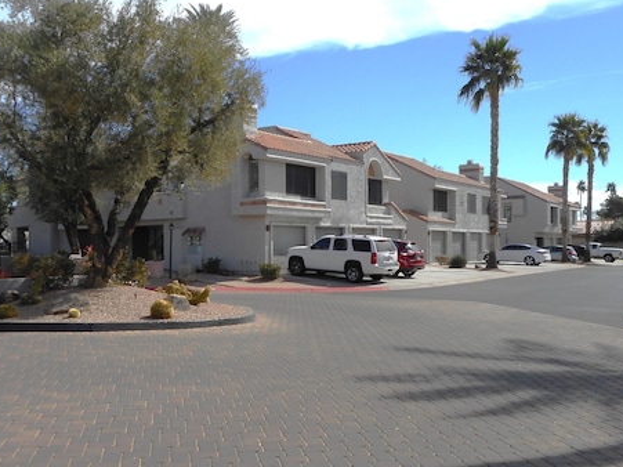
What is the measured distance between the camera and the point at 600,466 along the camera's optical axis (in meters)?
5.42

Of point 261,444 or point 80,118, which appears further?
point 80,118

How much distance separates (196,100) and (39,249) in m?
30.4

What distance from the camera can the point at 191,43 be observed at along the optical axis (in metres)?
13.6

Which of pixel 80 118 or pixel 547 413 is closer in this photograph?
pixel 547 413

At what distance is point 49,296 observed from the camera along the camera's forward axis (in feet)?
45.7

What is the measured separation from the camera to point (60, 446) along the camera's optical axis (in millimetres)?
5415

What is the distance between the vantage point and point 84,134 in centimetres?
1364

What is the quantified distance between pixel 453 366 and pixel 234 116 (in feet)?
27.3

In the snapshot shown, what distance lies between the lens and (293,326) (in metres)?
13.0

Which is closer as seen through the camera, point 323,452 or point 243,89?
point 323,452

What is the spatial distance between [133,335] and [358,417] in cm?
603

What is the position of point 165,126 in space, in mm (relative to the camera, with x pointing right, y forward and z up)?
(-2851, 13126, 2082)

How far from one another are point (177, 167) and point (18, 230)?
31.8 meters

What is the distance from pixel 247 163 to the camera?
29.2m

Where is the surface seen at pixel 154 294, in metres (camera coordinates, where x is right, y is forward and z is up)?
(-3.41, 14.59, -1.33)

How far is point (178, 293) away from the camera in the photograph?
14.8 metres

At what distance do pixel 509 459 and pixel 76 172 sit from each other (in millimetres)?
10466

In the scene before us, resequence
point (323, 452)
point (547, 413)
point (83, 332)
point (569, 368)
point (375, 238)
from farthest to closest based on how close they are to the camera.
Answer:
point (375, 238), point (83, 332), point (569, 368), point (547, 413), point (323, 452)

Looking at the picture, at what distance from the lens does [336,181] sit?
3335cm

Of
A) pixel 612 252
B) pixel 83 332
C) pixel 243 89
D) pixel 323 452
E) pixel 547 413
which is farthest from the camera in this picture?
pixel 612 252

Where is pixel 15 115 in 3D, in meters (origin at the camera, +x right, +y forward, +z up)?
(-6.09, 13.80, 2.43)

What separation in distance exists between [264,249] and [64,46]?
54.0 feet
